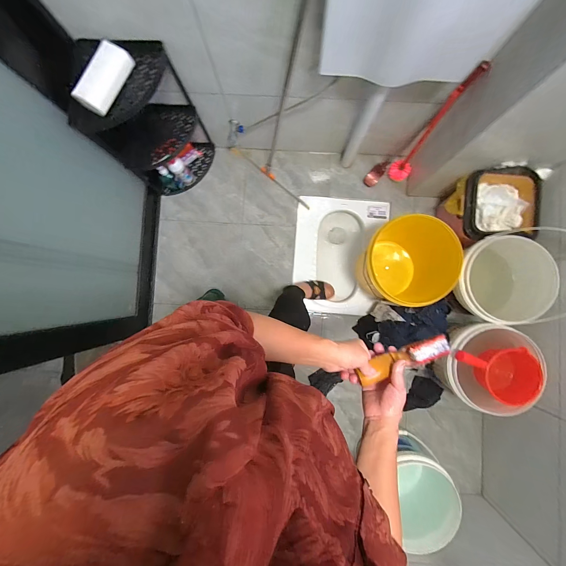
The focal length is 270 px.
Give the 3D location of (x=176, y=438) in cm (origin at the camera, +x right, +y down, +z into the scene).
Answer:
(-4.3, 6.3, 11.0)

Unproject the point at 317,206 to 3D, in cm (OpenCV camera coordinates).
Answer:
(16.2, -35.6, 126.8)

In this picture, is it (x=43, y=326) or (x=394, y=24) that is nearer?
(x=394, y=24)

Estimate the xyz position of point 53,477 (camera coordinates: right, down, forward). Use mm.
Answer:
(-80, 68, 95)

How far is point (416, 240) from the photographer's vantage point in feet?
3.467

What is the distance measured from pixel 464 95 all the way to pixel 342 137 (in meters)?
0.438

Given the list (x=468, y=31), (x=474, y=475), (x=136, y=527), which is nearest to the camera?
(x=136, y=527)

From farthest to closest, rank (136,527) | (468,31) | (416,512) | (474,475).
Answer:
(474,475)
(416,512)
(468,31)
(136,527)

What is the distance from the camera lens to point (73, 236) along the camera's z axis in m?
0.860

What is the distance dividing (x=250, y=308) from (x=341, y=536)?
3.689 ft

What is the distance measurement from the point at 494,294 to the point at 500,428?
0.524 metres

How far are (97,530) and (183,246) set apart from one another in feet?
4.188

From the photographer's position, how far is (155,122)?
3.307ft

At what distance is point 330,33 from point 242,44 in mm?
274

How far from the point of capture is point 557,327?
0.864 m

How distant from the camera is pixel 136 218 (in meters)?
1.127

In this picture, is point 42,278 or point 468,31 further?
point 42,278

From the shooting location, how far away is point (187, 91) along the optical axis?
930 millimetres

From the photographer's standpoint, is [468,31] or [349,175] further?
[349,175]

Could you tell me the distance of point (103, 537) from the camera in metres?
0.089

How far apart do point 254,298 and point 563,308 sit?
3.608 ft

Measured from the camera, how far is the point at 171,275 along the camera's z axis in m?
1.253

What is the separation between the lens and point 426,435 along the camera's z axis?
1157 mm
